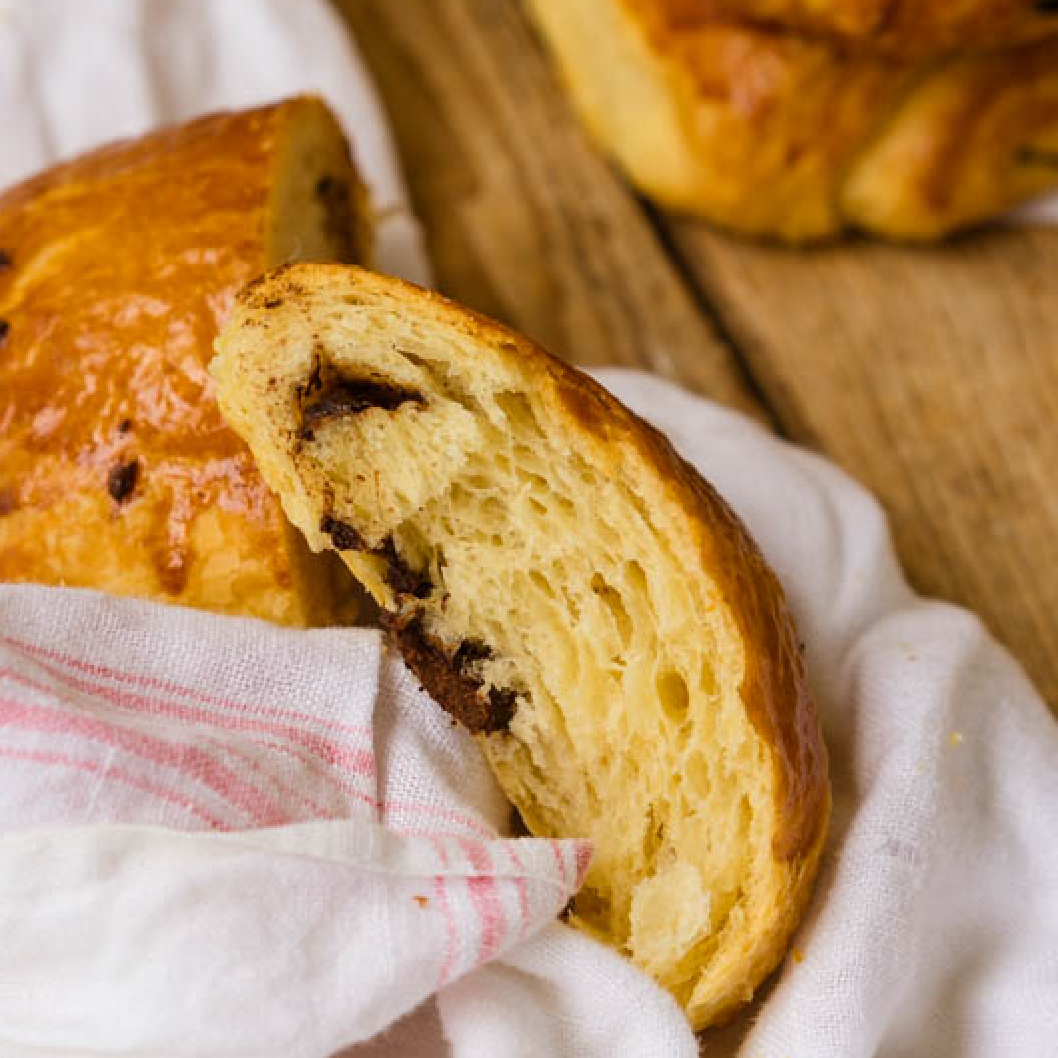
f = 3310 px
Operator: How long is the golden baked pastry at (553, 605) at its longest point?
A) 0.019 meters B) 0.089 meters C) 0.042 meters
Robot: B) 0.089 meters
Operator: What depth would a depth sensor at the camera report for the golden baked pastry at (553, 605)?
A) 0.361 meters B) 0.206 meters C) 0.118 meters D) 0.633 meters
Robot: A) 0.361 meters
